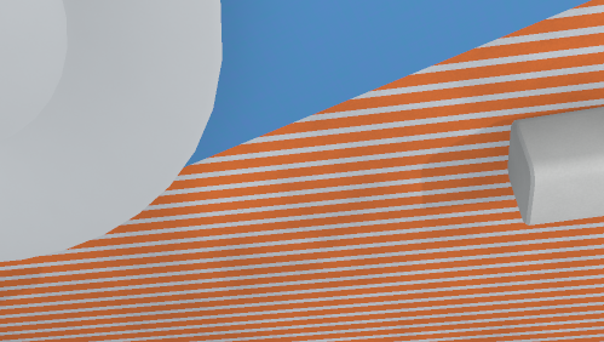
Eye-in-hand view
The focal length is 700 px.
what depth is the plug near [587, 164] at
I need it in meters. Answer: approx. 0.246 m
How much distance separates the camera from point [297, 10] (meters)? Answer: approx. 0.230 m
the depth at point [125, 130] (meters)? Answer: approx. 0.246 m
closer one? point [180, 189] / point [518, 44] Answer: point [518, 44]
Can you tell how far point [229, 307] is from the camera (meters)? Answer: approx. 0.352 m
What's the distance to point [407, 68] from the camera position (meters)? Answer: approx. 0.248 m
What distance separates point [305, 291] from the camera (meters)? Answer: approx. 0.344 m
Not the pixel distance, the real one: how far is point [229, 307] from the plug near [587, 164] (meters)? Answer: approx. 0.186 m
